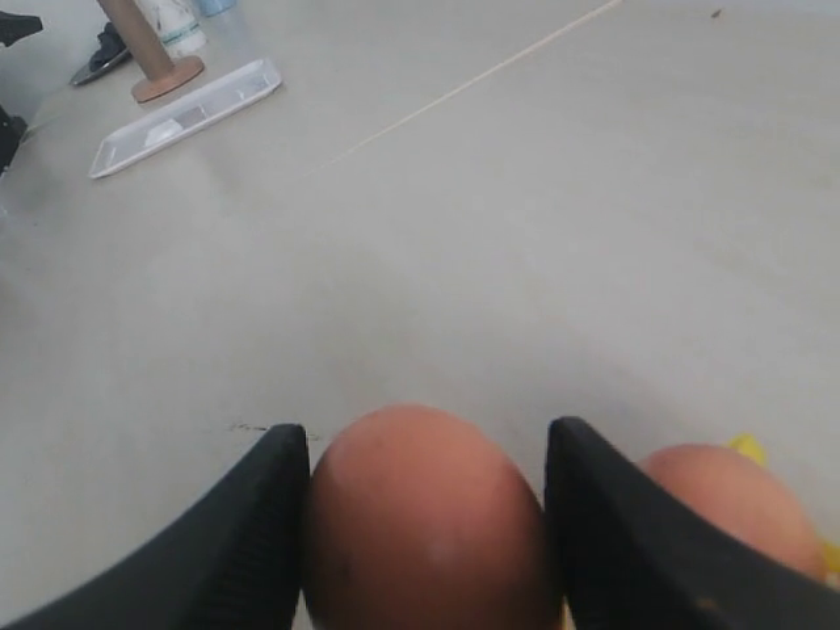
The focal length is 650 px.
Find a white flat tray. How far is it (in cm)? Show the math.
Position in the image: (185, 118)
Edge pixels: (92, 163), (277, 70)
Span in pixels = √((277 - 92)² + (163 - 70)²) = 207 px
Real span ≈ 26.3 cm
Distance = focal length · real span / span in pixels = 650 · 26.3 / 207 = 82.6 cm
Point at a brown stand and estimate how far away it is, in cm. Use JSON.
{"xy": [151, 64], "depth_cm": 107.1}
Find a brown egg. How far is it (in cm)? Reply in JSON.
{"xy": [427, 511], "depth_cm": 9.5}
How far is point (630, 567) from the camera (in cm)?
7.9
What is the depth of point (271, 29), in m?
1.106
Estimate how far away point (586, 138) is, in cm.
40.9
